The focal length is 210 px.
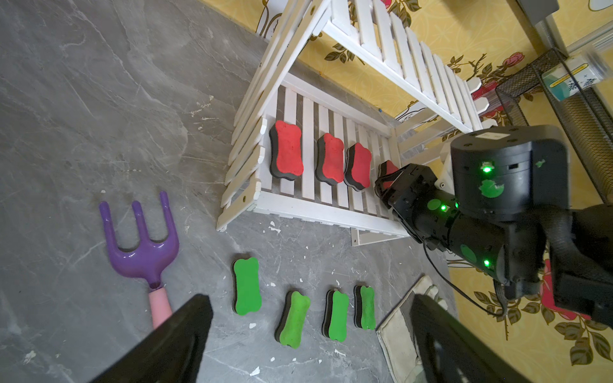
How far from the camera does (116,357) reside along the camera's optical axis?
0.237 meters

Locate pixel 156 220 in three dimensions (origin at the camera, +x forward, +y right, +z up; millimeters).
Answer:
(297, -210, -45)

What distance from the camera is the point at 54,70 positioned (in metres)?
0.286

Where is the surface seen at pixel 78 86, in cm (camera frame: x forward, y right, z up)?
(29.5, -31.8, 12.9)

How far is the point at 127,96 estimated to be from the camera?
1.065 feet

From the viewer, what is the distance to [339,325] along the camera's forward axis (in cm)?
37.6

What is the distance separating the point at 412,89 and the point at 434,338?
225mm

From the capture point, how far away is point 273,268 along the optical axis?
0.365 m

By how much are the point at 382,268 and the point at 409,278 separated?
0.340 ft

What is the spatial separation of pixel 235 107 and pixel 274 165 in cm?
23.3

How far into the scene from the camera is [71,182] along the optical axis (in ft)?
0.859

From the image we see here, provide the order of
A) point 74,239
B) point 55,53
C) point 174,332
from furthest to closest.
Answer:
point 55,53, point 74,239, point 174,332

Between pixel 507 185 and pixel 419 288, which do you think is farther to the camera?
pixel 419 288

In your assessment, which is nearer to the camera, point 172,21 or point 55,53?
point 55,53

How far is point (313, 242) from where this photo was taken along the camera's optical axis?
42.7cm

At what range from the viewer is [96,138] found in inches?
11.35

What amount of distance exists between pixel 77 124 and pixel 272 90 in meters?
0.272
